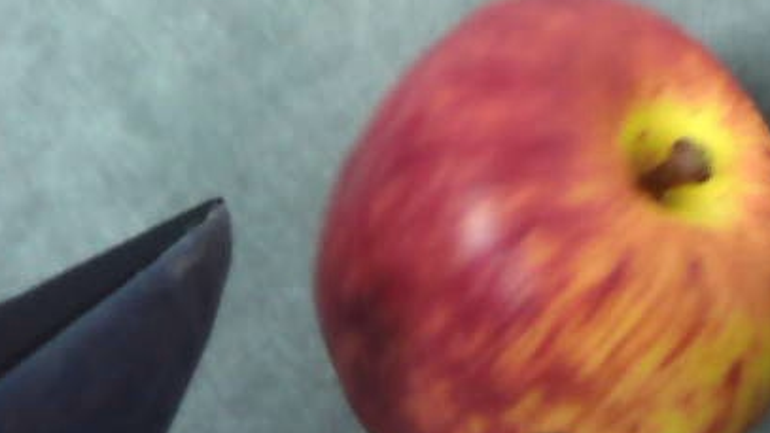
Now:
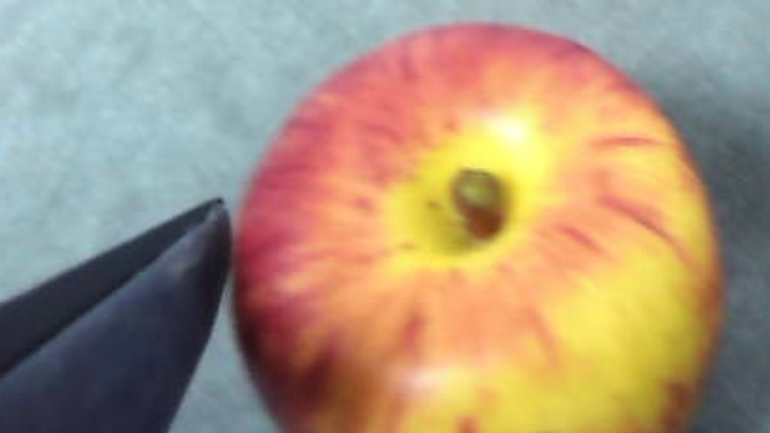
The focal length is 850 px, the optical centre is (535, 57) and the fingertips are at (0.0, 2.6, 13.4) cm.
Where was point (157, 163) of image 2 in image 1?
[64, 163]
